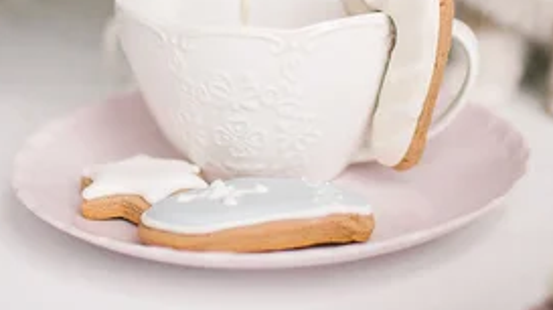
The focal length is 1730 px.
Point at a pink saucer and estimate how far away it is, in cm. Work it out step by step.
Location: (389, 191)
Edge pixels: (13, 179), (511, 187)
Size in the image = √((511 − 13)² + (187 − 179)²) = 498 px
Physical size ≈ 16.6 cm
Distance from the camera = focal length × physical size / size in the image = 1730 × 16.6 / 498 = 57.7 cm
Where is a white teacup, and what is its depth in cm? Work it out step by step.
Location: (266, 63)
Edge pixels: (120, 31), (460, 108)
Size in the image = √((460 − 120)² + (108 − 31)²) = 349 px
Physical size ≈ 11.1 cm
Distance from the camera = focal length × physical size / size in the image = 1730 × 11.1 / 349 = 55.0 cm
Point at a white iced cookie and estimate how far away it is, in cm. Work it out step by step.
Location: (258, 217)
Edge pixels: (140, 223), (371, 211)
Size in the image = √((371 − 140)² + (223 − 211)²) = 231 px
Physical size ≈ 6.8 cm
Distance from the camera = focal length × physical size / size in the image = 1730 × 6.8 / 231 = 50.9 cm
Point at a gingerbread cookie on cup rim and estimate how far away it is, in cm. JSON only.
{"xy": [410, 49], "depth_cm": 54.2}
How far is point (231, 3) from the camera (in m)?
0.62
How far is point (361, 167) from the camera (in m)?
0.59
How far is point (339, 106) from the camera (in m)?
0.55
